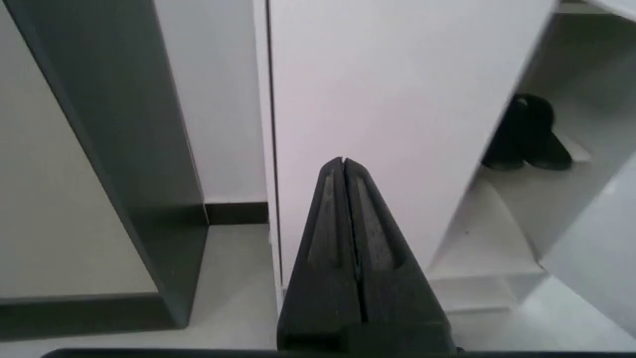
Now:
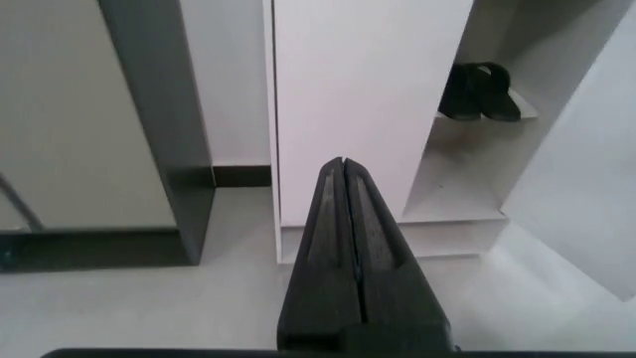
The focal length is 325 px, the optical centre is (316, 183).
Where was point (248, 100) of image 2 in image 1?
[245, 133]
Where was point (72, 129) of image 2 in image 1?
[19, 195]
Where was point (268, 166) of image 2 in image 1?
[266, 201]
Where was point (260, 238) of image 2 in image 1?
[260, 289]
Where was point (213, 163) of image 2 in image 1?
[204, 200]
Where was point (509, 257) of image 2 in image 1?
[543, 308]
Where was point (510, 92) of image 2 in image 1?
[554, 132]
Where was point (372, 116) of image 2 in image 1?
[396, 173]
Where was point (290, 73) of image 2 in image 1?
[295, 126]
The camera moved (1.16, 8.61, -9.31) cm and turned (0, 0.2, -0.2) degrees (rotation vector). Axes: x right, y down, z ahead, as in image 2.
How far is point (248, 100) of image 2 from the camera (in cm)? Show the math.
Match in image 1: (245, 133)
Lens distortion: small
With the camera's turn undone = (245, 133) rotated by (0, -0.2, 0.2) degrees = (244, 133)
Disparity in y = 133 - 100 = 33 px
Pixels from centre = 133 - 183 = -50 px
Depth = (focal length * move down - pixels from centre * move ahead) / disparity = (325 * 8.61 - (-50) * (-9.31)) / 33 = (2798.25 - 465.5) / 33 = 2332.75 / 33 = 70.7 cm
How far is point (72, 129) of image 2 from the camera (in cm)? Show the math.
Match in image 1: (19, 195)
Lens distortion: small
With the camera's turn undone = (19, 195) rotated by (0, -0.2, 0.2) degrees = (17, 194)
Disparity in y = 194 - 129 = 65 px
Pixels from centre = 194 - 183 = 11 px
Depth = (focal length * move down - pixels from centre * move ahead) / disparity = (325 * 8.61 - 11 * (-9.31)) / 65 = (2798.25 - (-102.41)) / 65 = 2900.66 / 65 = 44.6 cm
